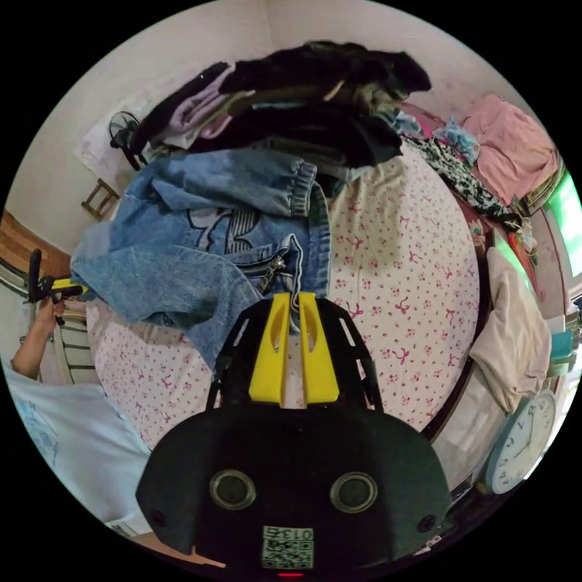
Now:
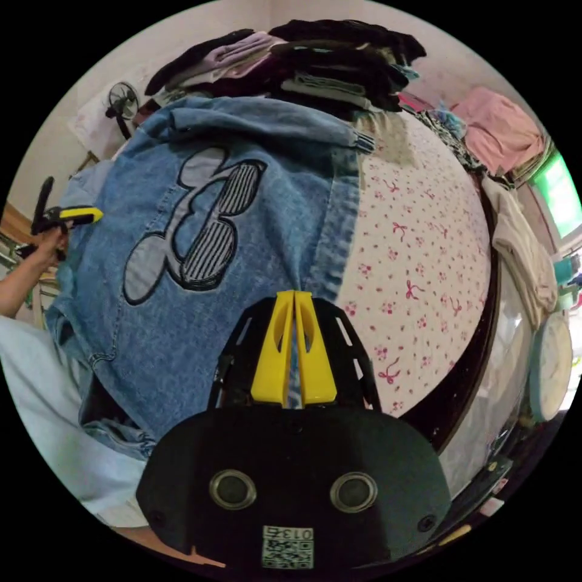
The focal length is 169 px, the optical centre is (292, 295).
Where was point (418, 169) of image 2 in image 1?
[400, 268]
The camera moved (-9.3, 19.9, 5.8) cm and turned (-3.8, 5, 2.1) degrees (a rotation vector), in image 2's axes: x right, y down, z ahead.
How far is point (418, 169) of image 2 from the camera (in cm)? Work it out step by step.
Same point in image 1: (400, 268)
Lens distortion: too large to triangulate
Depth ~ 25.1 cm
